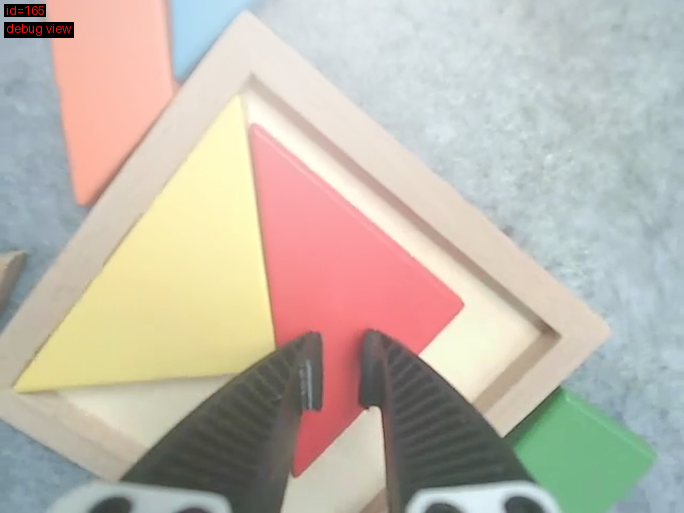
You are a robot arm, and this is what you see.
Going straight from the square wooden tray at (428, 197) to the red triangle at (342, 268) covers 3 centimeters.
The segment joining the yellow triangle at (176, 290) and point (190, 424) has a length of 4 centimeters.
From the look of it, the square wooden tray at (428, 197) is 11 centimeters from the camera.
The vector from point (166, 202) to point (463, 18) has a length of 8 centimeters.
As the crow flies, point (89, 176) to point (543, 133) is 11 centimeters.
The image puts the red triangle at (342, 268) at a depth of 12 centimeters.
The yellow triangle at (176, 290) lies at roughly 12 centimeters from the camera.
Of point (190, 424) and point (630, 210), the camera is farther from point (630, 210).
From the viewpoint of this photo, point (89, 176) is 11 centimeters away.
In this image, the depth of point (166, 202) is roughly 11 centimeters.
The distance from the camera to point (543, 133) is 12 centimeters.
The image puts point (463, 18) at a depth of 11 centimeters.
